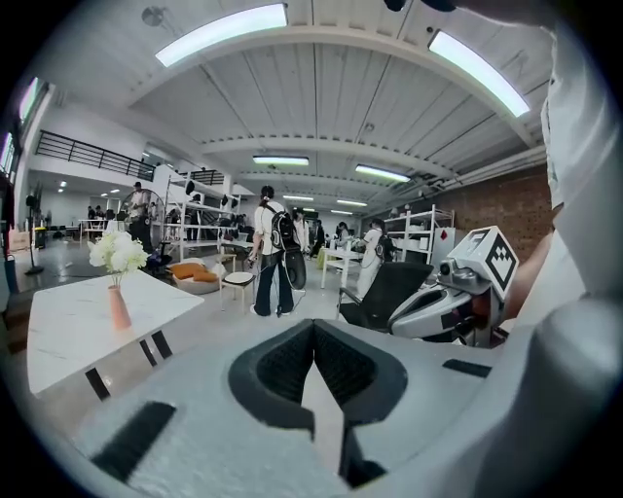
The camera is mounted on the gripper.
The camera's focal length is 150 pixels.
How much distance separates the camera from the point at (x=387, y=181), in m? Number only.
3.825

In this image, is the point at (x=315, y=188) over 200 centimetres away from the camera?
yes

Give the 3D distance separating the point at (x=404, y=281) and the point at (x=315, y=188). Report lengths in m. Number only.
4.330

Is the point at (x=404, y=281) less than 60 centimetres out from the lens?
no

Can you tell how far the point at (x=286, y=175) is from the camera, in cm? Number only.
414.3

